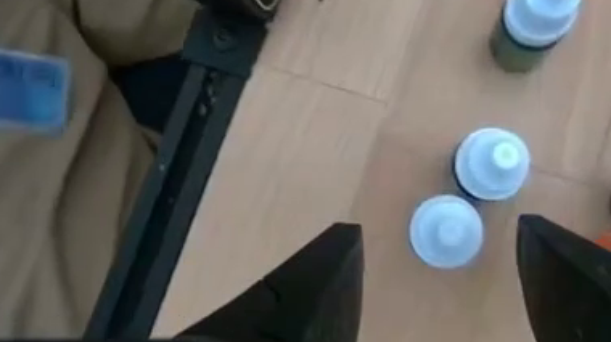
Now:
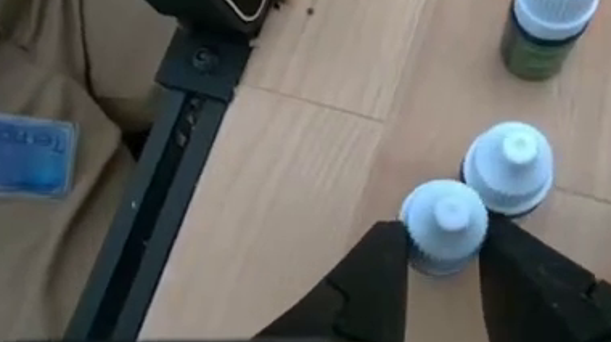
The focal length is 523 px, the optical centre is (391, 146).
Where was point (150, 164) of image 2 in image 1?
[177, 131]
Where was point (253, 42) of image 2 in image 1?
[268, 25]
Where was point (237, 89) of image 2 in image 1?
[254, 67]
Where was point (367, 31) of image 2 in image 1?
[372, 19]
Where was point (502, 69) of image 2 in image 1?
[490, 59]
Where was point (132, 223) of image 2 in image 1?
[162, 184]
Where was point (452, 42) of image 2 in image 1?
[447, 33]
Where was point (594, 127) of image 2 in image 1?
[564, 116]
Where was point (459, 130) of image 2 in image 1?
[449, 113]
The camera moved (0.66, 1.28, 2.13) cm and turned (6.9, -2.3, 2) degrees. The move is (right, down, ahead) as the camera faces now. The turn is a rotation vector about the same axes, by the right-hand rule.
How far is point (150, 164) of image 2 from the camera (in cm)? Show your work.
Same point in image 1: (177, 131)
Lens distortion: small
Without the rotation = (177, 131) rotated by (-6.9, 2.3, -2) degrees = (201, 201)
Shift in x = 201 - 150 = 51 px
Pixels from centre = 201 - 391 = -190 px
Depth = (focal length * move right - pixels from centre * move ahead) / shift = (523 * 0.66 - (-190) * 2.13) / 51 = (345.18 - (-404.7)) / 51 = 749.88 / 51 = 14.7 cm
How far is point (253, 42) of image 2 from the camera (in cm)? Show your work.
Same point in image 1: (268, 25)
Lens distortion: small
Without the rotation = (268, 25) rotated by (-6.9, 2.3, -2) degrees = (289, 94)
Shift in y = 94 - 42 = 52 px
Pixels from centre = 94 - 146 = -52 px
Depth = (focal length * move down - pixels from centre * move ahead) / shift = (523 * 1.28 - (-52) * 2.13) / 52 = (669.44 - (-110.76)) / 52 = 780.2 / 52 = 15.0 cm
